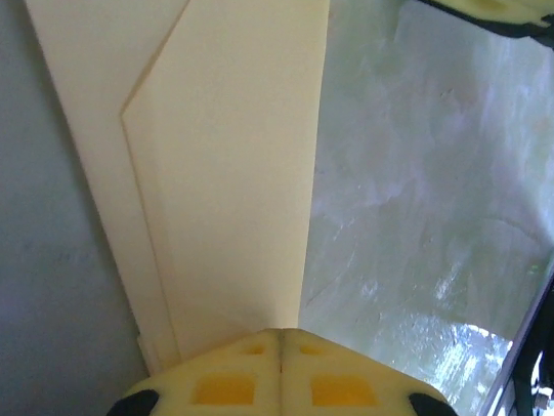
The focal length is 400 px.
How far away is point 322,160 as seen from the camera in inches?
4.06

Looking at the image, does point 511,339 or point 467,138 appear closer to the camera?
point 467,138

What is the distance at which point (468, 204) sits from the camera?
174 millimetres

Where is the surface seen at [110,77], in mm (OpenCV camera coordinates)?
(-27, -21, 64)

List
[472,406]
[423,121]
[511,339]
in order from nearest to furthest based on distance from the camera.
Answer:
[423,121]
[472,406]
[511,339]

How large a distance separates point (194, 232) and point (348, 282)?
0.058m

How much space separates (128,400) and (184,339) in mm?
20

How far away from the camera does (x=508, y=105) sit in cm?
19.1

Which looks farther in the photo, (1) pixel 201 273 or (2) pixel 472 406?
(2) pixel 472 406

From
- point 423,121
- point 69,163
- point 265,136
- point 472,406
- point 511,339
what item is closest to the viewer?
point 69,163

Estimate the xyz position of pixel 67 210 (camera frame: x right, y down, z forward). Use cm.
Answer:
(-3.3, 0.0, 6.3)

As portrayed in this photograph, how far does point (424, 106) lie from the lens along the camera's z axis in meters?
0.136

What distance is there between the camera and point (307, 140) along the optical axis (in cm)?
9.7

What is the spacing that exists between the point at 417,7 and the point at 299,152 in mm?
69

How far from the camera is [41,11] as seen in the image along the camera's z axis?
0.184ft

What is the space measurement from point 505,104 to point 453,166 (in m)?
0.060

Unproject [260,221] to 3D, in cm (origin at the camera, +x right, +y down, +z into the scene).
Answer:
(-0.4, 0.3, 9.0)

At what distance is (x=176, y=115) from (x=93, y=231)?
0.081 ft

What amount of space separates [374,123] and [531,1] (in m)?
0.046

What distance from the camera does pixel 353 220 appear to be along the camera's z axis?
0.117 m

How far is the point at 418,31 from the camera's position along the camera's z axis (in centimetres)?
12.7

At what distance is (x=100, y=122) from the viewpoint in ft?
0.210
